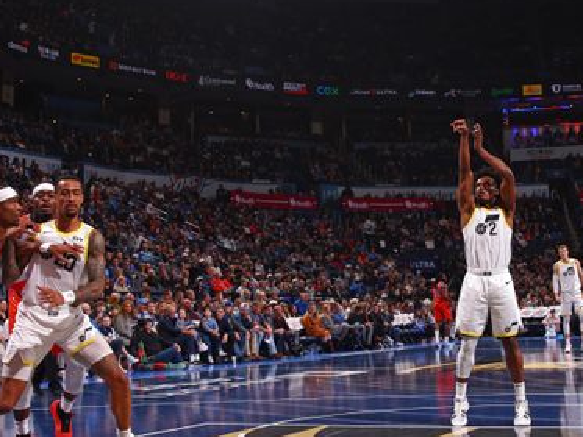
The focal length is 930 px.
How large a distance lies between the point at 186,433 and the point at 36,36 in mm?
28045

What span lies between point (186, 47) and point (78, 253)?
3446 cm

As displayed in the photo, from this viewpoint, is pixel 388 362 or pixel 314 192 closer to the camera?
pixel 388 362

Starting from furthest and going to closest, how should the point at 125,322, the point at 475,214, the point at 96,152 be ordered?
the point at 96,152
the point at 125,322
the point at 475,214

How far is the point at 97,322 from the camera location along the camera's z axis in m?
16.5

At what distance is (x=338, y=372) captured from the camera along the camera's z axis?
15341mm

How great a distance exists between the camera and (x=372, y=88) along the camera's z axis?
4151 centimetres

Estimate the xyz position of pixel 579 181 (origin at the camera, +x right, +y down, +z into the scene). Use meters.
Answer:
(12.96, -1.63, 40.95)

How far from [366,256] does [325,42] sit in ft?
43.1

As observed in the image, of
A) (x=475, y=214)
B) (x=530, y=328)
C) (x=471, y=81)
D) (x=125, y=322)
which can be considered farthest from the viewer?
(x=471, y=81)

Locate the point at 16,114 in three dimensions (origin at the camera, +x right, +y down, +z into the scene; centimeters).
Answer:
(-1024, -393, 3567)

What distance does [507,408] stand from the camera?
9060mm

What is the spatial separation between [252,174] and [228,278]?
1255cm

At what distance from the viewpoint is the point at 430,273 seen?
119 ft

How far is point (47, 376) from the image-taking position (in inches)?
534

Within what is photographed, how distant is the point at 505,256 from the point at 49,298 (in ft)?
13.1

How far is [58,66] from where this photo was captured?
1354 inches

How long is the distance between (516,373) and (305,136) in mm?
36635

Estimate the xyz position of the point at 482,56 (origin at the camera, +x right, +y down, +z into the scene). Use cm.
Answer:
(943, -800, 4500)

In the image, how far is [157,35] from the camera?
40.2 m

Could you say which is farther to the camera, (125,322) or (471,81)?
(471,81)

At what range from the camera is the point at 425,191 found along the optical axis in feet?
135

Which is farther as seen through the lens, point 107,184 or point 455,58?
point 455,58
